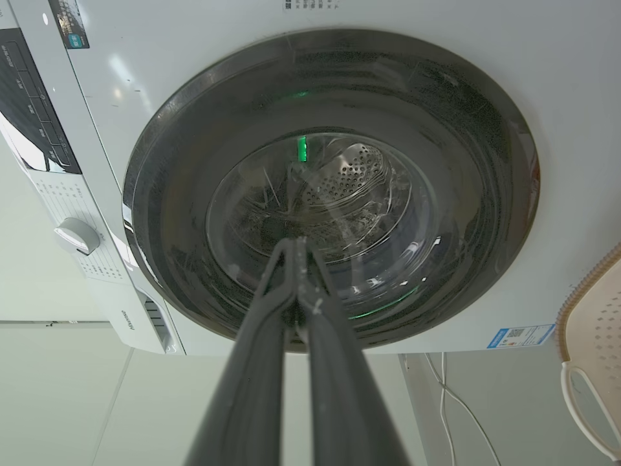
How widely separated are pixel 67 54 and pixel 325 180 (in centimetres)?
31.6

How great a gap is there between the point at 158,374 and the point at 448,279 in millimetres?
1110

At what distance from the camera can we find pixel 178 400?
1084 mm

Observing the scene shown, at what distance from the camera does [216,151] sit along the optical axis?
32.5cm

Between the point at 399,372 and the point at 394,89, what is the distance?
135.1 cm

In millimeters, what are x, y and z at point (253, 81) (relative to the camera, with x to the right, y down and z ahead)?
(-50, -131, 271)

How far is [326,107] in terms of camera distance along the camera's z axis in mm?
305

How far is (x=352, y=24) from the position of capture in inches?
11.00

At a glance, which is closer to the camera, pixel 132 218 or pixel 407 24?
pixel 407 24

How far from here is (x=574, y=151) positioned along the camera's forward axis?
38.5 centimetres

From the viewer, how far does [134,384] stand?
3.634ft

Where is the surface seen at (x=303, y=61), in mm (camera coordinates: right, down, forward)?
(-6, -144, 263)

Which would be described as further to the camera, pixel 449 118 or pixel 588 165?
pixel 588 165

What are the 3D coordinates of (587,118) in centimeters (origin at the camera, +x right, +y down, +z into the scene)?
(31.0, -12.8, 36.1)

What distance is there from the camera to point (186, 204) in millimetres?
368

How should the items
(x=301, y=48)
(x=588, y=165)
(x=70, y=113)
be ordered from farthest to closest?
1. (x=588, y=165)
2. (x=70, y=113)
3. (x=301, y=48)

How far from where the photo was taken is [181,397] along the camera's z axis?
1.09 metres

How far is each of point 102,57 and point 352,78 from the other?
0.24 metres

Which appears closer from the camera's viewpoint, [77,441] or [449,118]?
[449,118]

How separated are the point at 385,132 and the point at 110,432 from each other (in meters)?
1.25

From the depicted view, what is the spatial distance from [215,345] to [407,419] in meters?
1.00

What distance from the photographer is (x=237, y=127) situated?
308mm

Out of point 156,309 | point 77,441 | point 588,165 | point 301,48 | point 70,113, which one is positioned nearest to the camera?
point 301,48
